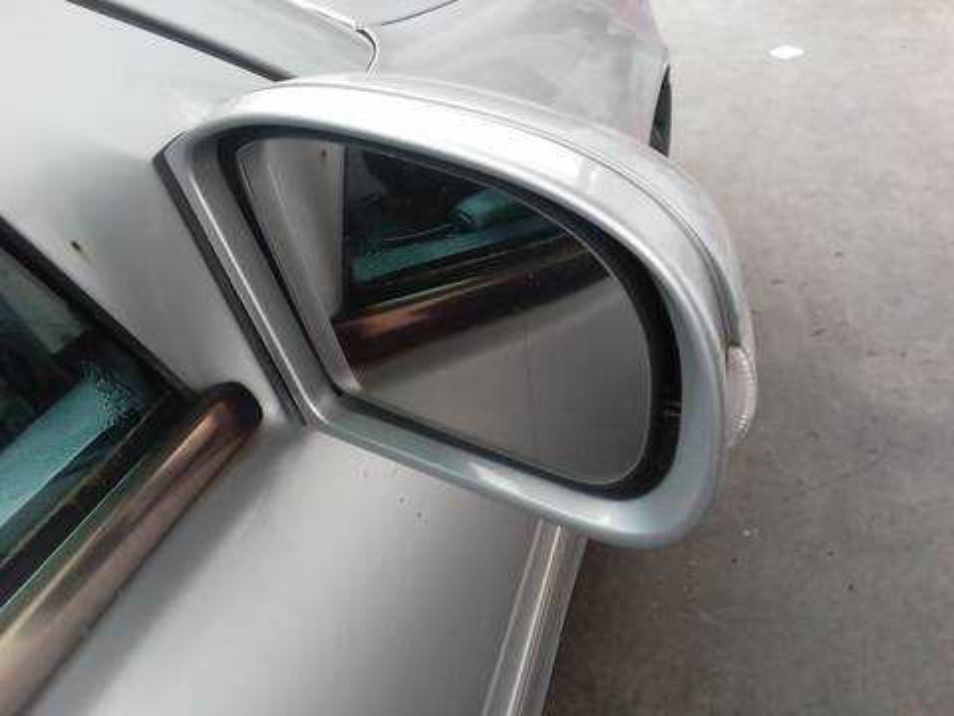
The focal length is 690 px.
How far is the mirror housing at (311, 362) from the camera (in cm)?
33.0
